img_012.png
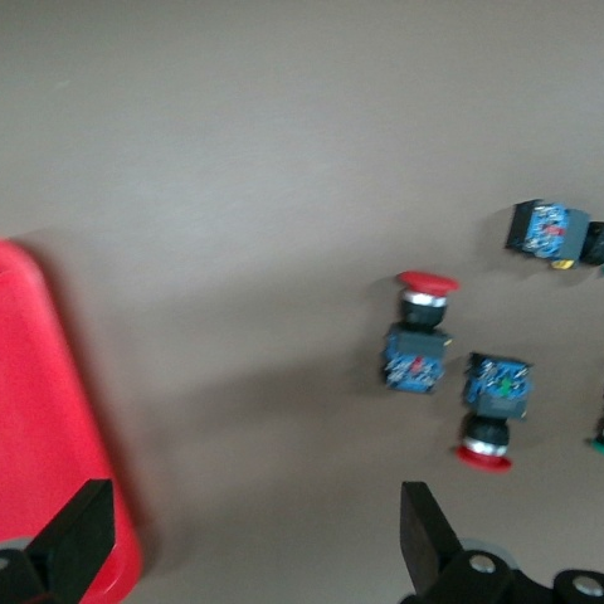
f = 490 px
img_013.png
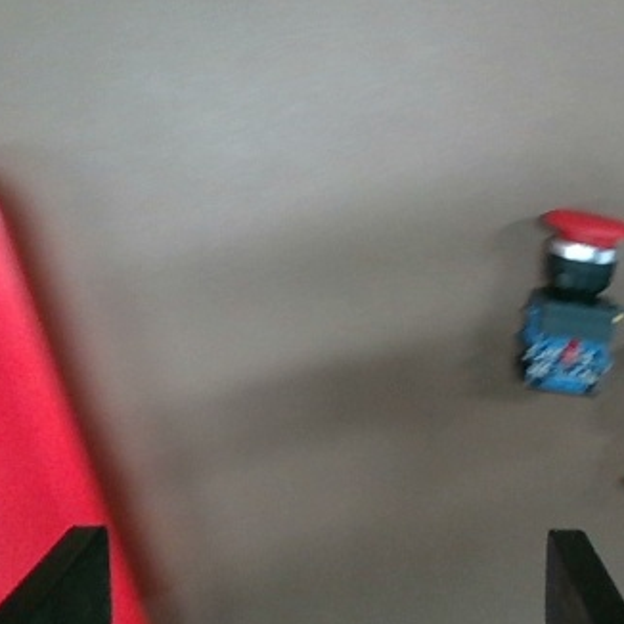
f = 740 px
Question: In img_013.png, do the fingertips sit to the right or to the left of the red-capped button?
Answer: left

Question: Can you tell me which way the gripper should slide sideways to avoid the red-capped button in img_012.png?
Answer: left

